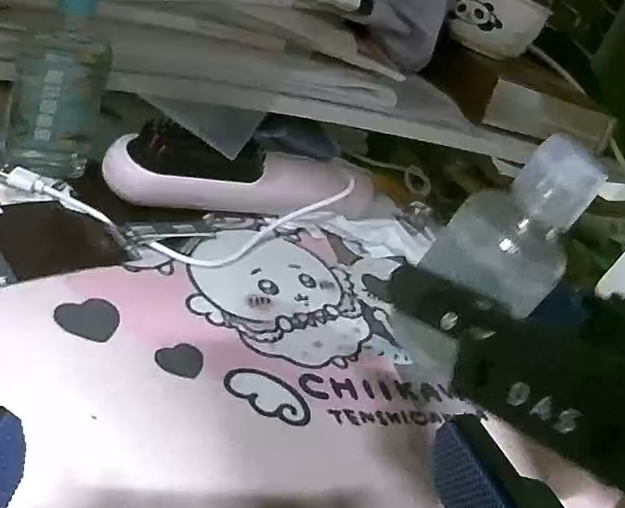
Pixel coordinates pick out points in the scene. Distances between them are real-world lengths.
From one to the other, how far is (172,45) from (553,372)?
281 millimetres

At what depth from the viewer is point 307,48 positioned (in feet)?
1.213

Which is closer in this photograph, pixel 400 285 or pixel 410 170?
pixel 400 285

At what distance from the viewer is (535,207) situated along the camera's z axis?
0.195 m

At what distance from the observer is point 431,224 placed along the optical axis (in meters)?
0.452

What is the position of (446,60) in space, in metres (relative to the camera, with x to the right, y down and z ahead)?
(0.121, -0.168, 0.474)

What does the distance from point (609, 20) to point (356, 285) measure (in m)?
0.816

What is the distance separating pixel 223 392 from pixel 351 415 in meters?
0.063

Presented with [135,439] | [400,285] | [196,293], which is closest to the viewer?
[135,439]

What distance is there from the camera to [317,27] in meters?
0.383

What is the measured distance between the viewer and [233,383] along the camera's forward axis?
238 mm

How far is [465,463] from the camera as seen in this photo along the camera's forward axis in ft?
0.330

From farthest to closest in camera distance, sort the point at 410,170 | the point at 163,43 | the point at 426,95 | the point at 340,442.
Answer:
the point at 410,170, the point at 426,95, the point at 163,43, the point at 340,442

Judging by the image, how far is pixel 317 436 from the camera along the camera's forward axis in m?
0.235

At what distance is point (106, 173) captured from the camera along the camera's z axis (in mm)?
292

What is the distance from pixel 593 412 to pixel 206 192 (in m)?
0.242

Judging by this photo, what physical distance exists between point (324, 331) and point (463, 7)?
311mm

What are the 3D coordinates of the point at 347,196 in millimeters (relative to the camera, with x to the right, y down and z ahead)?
(24, -39, 389)

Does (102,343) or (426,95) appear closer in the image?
(102,343)

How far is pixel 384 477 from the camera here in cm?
23.3

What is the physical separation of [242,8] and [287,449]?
0.274 metres

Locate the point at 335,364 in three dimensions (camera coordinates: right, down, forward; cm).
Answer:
(1.2, 5.5, 28.1)

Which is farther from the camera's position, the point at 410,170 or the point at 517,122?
the point at 410,170
